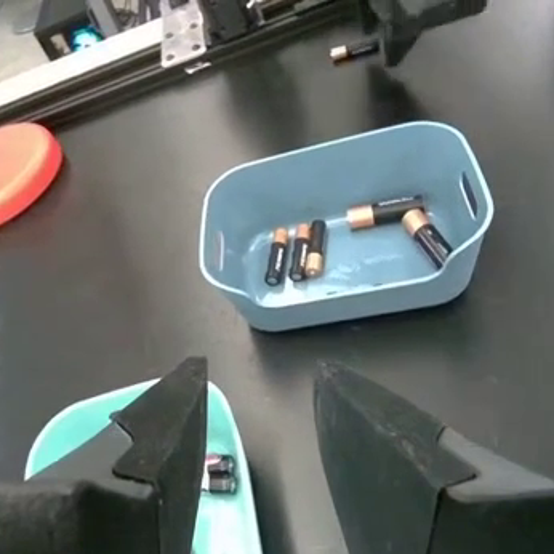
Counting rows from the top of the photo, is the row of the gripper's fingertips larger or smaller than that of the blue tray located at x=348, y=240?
Larger.
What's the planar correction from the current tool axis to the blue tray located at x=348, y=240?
7.6 cm to the right, then 2.8 cm down.
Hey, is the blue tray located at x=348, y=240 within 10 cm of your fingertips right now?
No.
